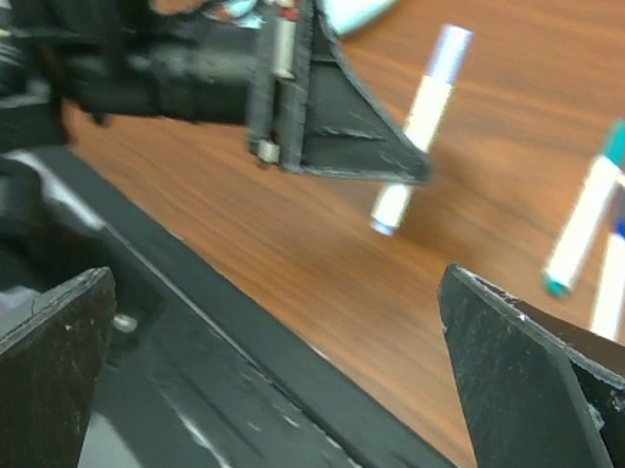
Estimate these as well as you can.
From the viewpoint of this shot, is the spot at (392, 351) under 230mm away? (Y/N)
N.
Which lies at a shorter distance from the camera: the spot at (280, 210) or the spot at (104, 206)?
spot at (280, 210)
Compute the depth of the spot at (81, 86) in camera coordinates. Measure in millimetres.
298
In terms of depth, which comes first from the camera: the spot at (440, 356) or the spot at (158, 305)?
spot at (440, 356)
From where this photo was taken, how far away is the spot at (525, 158) in millimetres?
399
